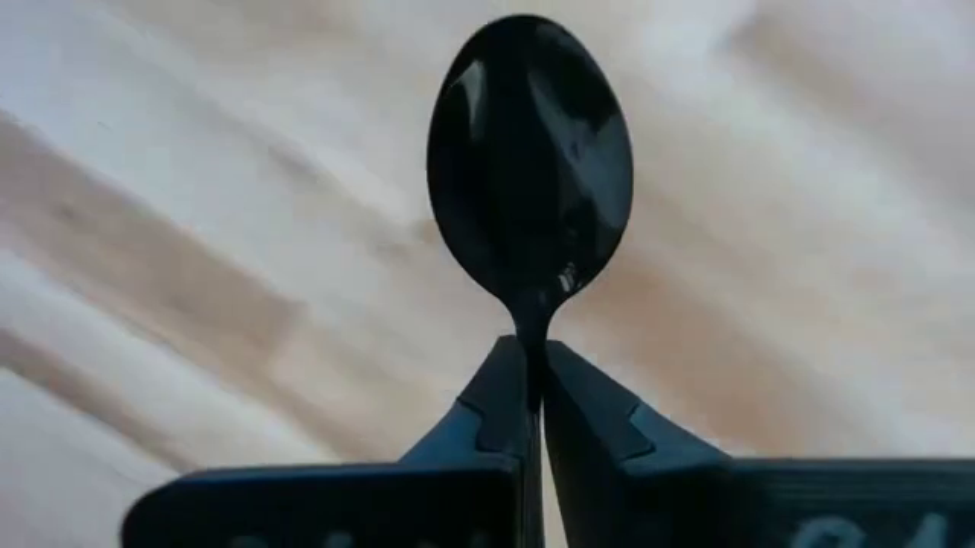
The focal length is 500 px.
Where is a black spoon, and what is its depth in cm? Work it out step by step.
Position in the image: (530, 152)
Edge pixels: (449, 249), (631, 156)
Apparent span = √((631 - 449)² + (249 - 156)²) = 204 px
Real span ≈ 4.0 cm
Distance from the camera = focal length × real span / apparent span = 500 × 4.0 / 204 = 9.8 cm
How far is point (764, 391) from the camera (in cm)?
15.5
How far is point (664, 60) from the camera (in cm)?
13.6
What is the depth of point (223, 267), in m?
0.164
